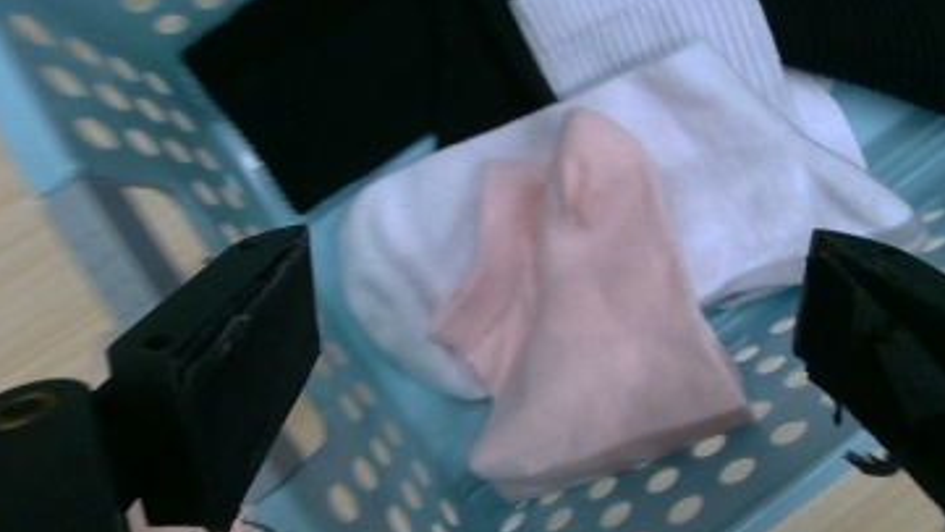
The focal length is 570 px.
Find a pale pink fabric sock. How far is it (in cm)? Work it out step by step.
Position in the image: (571, 321)
Opposite edges: (498, 164), (623, 464)
Span in pixels = √((623 − 498)² + (464 − 164)²) = 325 px
Actual span ≈ 9.6 cm
Distance from the camera = focal length × actual span / span in pixels = 570 × 9.6 / 325 = 16.8 cm
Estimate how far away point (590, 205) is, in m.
0.162
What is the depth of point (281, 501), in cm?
11.8
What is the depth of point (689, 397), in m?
0.148
